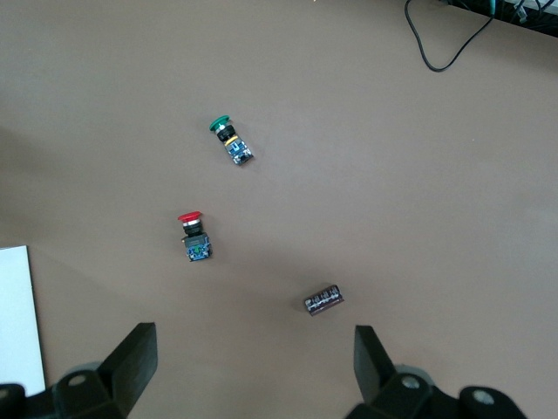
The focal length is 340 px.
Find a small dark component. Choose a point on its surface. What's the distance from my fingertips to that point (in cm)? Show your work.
Where the fingertips would meet: at (258, 333), depth ≈ 16.4 cm
Small dark component: at (328, 297), depth ≈ 55.8 cm
Forward = object depth − fingertip depth = 55.8 − 16.4 = 39.4 cm
Right of the fingertips ≈ 8.9 cm
Down from the fingertips ≈ 8.3 cm
Total distance = √(forward² + right² + down²) = √(39.4² + 8.9² + 8.3²) = 41.2 cm
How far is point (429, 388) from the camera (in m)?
0.102
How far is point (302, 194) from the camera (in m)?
0.573
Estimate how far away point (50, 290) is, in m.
0.593
